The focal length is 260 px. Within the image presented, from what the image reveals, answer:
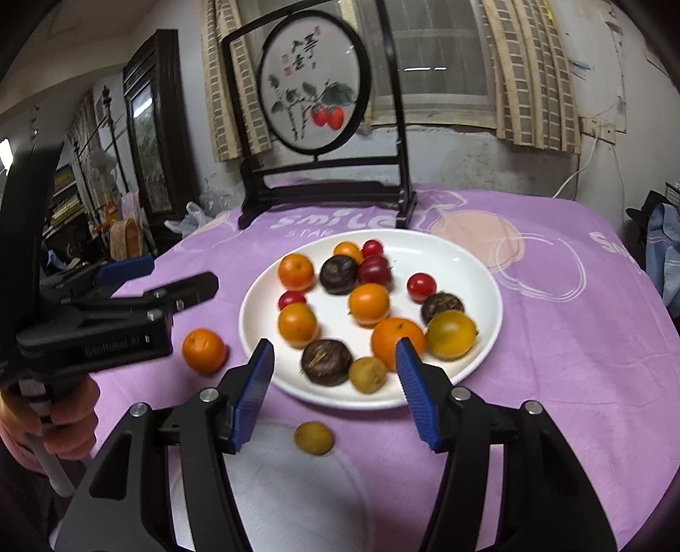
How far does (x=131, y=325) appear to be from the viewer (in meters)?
0.084

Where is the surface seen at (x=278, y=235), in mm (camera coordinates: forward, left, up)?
(441, 101, 73)

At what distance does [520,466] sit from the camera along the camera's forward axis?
0.046 m

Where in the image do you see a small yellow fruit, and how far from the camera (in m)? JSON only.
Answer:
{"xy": [313, 437], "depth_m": 0.147}

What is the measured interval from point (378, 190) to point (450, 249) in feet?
0.723

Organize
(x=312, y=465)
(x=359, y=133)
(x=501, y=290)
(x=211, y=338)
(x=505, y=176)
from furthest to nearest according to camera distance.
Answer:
(x=359, y=133) > (x=505, y=176) > (x=501, y=290) > (x=211, y=338) > (x=312, y=465)

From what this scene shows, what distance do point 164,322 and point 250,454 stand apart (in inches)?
5.25

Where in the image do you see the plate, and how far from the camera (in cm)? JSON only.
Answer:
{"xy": [476, 272], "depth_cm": 25.1}

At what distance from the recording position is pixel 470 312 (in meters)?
0.229

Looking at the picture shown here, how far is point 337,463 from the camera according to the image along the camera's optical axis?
14.7 centimetres

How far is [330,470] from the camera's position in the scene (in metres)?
0.144

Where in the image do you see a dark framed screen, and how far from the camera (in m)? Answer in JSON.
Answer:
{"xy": [323, 195], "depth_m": 0.507}

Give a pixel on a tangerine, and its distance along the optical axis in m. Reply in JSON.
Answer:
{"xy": [203, 350], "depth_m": 0.215}

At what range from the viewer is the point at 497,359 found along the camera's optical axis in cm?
18.9

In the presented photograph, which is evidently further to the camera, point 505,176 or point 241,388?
point 505,176

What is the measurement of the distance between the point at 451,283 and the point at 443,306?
2.46 inches

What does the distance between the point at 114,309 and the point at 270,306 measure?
0.197 metres

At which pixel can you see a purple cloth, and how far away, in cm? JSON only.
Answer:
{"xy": [553, 340], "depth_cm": 18.0}

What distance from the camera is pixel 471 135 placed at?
79.7 cm

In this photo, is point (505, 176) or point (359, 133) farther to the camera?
point (359, 133)

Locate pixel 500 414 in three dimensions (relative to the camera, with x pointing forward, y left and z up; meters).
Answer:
(0.067, -0.056, -0.046)

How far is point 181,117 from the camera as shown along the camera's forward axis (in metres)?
1.160
